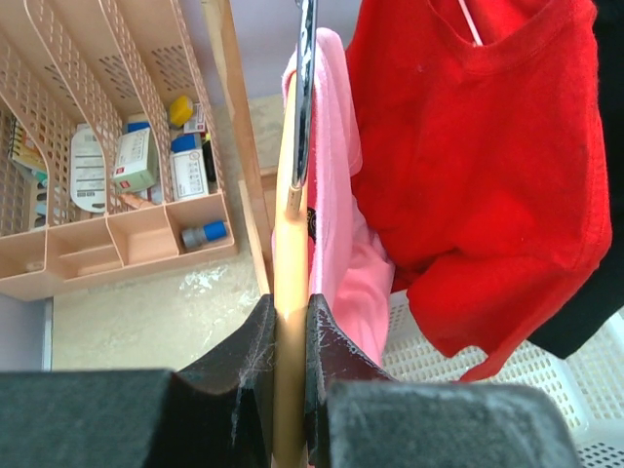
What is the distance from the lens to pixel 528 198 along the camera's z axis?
275 millimetres

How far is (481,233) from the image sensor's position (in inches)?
12.89

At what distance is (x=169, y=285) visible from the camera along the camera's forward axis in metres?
0.576

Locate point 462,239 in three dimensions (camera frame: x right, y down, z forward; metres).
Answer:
(0.136, 0.002, 0.352)

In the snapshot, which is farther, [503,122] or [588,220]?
[503,122]

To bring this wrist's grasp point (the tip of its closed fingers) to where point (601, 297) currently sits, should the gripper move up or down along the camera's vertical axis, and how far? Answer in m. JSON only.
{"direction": "down", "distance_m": 0.026}

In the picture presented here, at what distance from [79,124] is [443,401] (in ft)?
2.624

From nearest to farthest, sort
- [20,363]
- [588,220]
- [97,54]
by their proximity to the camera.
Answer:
[588,220], [20,363], [97,54]

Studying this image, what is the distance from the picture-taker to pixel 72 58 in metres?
0.528

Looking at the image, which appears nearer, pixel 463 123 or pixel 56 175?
pixel 463 123

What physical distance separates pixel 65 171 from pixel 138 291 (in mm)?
237

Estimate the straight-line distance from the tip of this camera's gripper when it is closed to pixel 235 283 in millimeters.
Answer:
449

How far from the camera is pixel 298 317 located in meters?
0.119

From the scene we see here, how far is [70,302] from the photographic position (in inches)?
22.07

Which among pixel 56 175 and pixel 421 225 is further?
pixel 56 175

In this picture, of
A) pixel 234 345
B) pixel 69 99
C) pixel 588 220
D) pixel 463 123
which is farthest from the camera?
pixel 69 99

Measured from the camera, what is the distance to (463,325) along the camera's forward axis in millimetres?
345

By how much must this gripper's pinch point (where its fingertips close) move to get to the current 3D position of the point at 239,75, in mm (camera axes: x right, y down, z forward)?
(-46, -137, 113)

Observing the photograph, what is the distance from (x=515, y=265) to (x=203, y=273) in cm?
44.3

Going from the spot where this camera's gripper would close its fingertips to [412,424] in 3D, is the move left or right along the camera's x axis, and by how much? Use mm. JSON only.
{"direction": "right", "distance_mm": 16}

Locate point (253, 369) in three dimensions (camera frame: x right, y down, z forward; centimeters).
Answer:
(-1.3, 2.7, 7.7)

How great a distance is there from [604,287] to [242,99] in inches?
12.91

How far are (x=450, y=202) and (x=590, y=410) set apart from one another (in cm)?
37.8

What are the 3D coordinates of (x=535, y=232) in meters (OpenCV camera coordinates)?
(0.159, -0.003, 0.273)

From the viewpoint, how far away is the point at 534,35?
0.802 feet

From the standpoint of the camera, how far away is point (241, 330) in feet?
0.335

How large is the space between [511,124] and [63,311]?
619 millimetres
